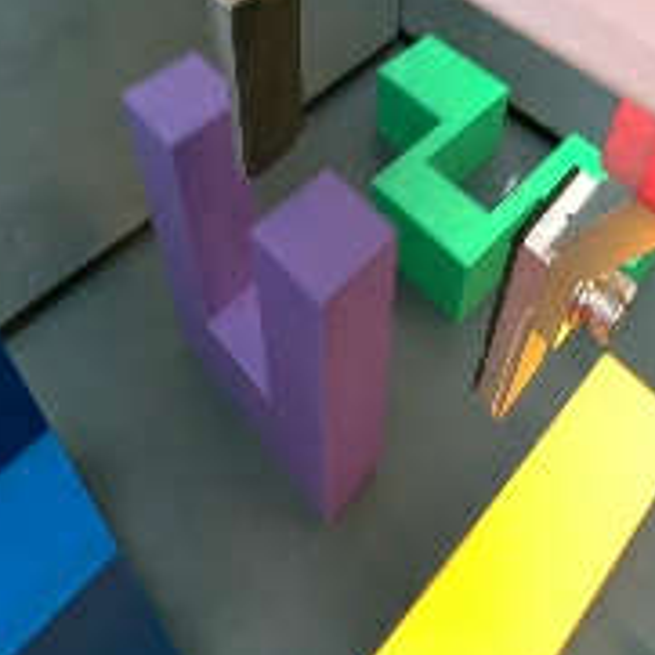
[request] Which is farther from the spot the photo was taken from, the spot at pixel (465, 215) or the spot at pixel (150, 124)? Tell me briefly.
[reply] Farther: the spot at pixel (465, 215)
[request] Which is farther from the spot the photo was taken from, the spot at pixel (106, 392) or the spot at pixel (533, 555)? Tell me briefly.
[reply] Farther: the spot at pixel (106, 392)
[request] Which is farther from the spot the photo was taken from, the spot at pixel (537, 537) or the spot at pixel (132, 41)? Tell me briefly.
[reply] Farther: the spot at pixel (132, 41)
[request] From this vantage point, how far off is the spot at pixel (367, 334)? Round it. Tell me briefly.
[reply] The spot at pixel (367, 334) sits about 7 inches away.
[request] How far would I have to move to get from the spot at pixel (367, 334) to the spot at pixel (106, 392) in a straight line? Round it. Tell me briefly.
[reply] About 6 inches, straight-line.
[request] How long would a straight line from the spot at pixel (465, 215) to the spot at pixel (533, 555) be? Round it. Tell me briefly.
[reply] Estimated: 5 inches.
